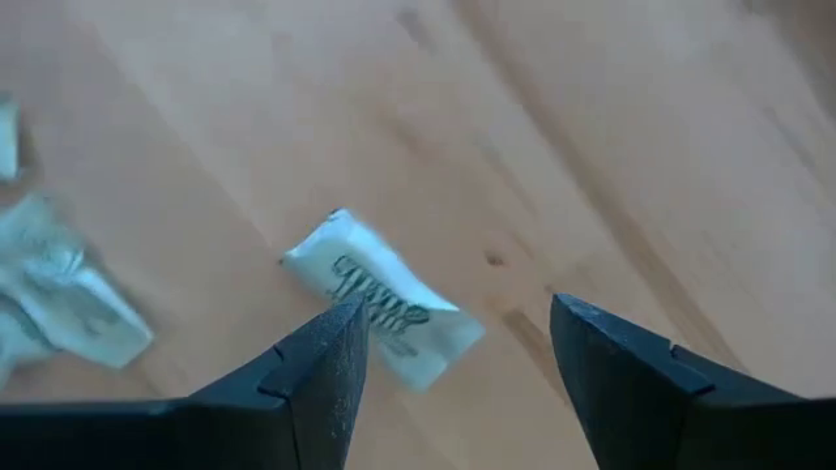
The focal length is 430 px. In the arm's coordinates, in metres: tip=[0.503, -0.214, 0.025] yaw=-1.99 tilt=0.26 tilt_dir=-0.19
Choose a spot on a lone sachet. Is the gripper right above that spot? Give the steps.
Lone sachet: pixel (391, 307)
Where the gripper would land: (463, 286)
Offset right in the image ≈ -0.022 m
Offset up in the image ≈ -0.004 m
Image right, in the arm's axes = (cos(yaw), sin(yaw)) = (cos(-1.99), sin(-1.99)) = (-0.407, -0.913)
Image up, in the arm's axes = (-sin(yaw), cos(yaw)) = (0.913, -0.407)
Move = offset right × image right + offset up × image up = -0.022 × (-0.407, -0.913) + (-0.004) × (0.913, -0.407) = (0.005, 0.022) m
New position = tip + move = (0.503, -0.214) + (0.005, 0.022) = (0.508, -0.192) m
Length of the move = √(0.005² + 0.022²) = 0.023 m
Lined up (within 0.02 m)? 0.023 ≥ 0.02, so no
